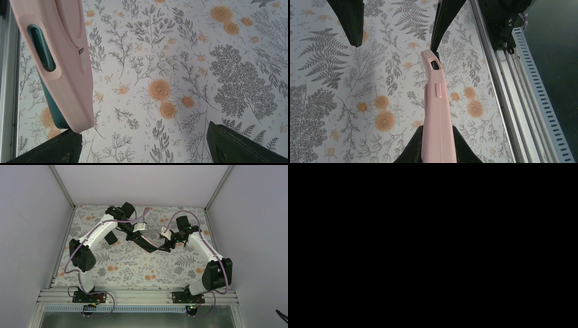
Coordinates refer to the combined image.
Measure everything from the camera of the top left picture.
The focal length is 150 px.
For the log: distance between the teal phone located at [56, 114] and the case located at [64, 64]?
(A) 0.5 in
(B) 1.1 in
B
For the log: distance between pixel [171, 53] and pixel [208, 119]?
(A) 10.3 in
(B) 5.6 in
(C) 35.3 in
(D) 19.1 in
B
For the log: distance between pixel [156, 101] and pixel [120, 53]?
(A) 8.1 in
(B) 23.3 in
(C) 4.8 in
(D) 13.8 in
C
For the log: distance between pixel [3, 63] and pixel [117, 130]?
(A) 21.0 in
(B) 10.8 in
B
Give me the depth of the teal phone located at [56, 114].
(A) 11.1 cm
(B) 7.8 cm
B
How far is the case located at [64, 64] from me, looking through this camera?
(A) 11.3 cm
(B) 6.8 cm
B
